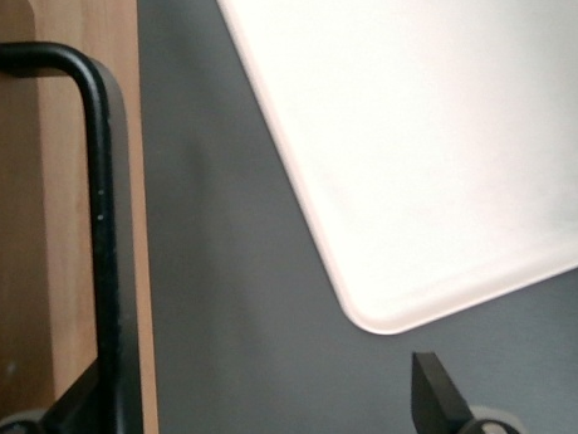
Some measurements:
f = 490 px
1. How far away from the viewer does the point at (104, 257) sit in centimeters? Return JSON.
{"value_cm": 12.7}
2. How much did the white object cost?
I can't tell its price from the photo.
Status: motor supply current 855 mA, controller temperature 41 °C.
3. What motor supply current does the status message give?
855 mA
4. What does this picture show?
It shows a white, round-cornered tray-like object on a dark grey surface, with a bent black bar in front of a light wooden piece on the left.
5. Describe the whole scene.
A flat white object with a raised rim and rounded corner lies at an angle on a plain dark grey surface, running out of view at the top right. On the left is a light brown wooden piece with a bent black bar in front of it. A small black part pokes in at the bottom edge, towards the right.
